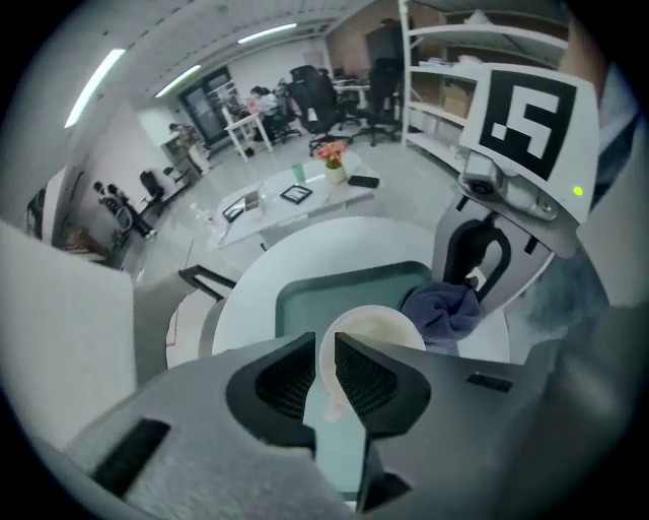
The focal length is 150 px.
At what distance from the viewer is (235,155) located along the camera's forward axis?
2932mm

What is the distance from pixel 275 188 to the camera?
0.84 meters

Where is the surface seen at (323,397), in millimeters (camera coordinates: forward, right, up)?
(157, -1, -178)

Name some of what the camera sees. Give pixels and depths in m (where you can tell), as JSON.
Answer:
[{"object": "cloth", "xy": [445, 310], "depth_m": 0.093}, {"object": "teal tray", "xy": [325, 296], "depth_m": 0.226}, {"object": "cream mug", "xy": [374, 336]}]

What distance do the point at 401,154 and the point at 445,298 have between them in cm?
213.2

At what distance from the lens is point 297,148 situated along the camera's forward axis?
2.24 meters

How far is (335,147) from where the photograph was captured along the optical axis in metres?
0.62

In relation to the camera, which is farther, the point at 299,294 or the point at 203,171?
the point at 203,171

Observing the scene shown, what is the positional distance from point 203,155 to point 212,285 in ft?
12.80

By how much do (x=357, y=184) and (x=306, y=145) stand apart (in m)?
2.22

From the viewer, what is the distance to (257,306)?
240 mm

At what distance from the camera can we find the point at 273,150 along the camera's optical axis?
8.055 ft

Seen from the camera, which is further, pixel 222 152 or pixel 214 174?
pixel 222 152

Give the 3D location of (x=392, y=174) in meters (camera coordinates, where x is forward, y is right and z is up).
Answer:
(1.387, 0.702, 0.863)

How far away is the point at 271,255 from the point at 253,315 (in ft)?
0.38

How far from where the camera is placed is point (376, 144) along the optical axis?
1793mm

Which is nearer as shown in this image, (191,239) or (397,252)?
(397,252)

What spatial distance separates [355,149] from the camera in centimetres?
178.9
